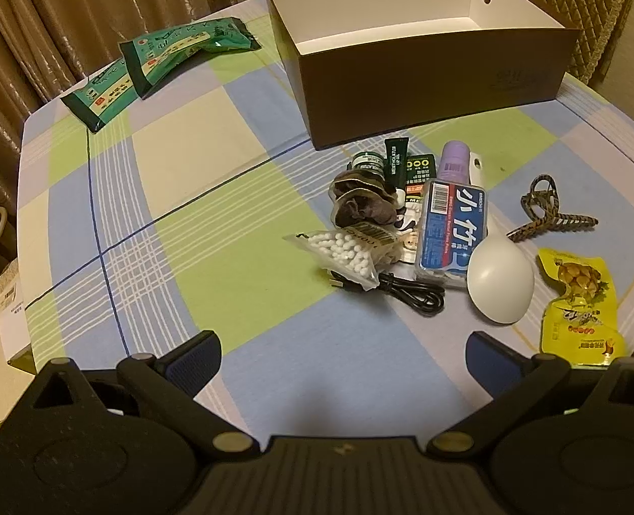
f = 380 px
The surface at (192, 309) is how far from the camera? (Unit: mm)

314 mm

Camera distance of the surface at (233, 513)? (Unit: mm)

45 mm

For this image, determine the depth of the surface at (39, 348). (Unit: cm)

31.1 cm

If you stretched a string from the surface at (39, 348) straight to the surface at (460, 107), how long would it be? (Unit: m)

0.533 m

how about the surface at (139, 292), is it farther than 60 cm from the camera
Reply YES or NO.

NO

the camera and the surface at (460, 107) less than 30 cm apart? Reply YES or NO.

NO

